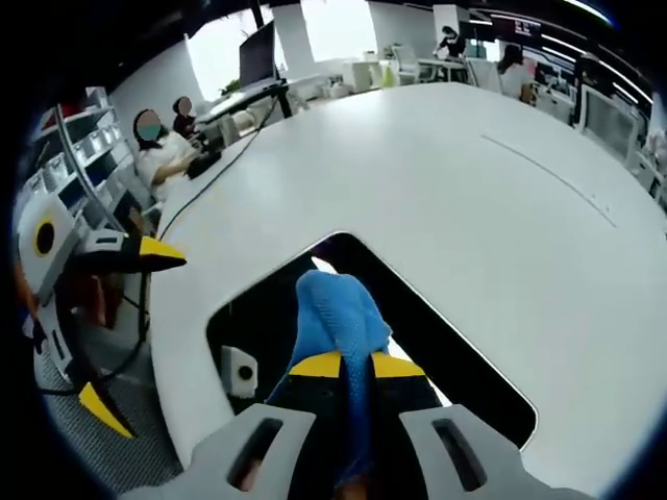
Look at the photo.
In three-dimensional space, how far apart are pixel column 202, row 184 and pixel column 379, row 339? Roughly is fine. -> approximately 44 cm
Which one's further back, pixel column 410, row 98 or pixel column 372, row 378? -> pixel column 410, row 98
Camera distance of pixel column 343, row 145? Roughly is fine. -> approximately 32 cm
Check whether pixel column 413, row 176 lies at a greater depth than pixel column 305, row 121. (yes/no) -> no
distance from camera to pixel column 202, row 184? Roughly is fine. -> approximately 36 cm
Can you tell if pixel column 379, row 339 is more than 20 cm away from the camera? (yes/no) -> no
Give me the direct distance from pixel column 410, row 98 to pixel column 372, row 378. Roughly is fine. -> approximately 65 cm
